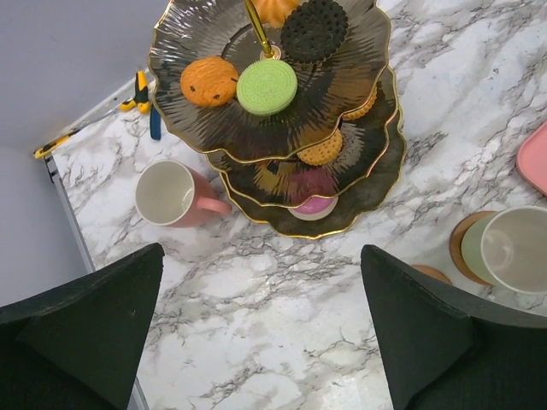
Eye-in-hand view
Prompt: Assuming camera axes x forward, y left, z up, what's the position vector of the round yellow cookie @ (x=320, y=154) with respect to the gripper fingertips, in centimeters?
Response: [18.3, -5.0, 7.3]

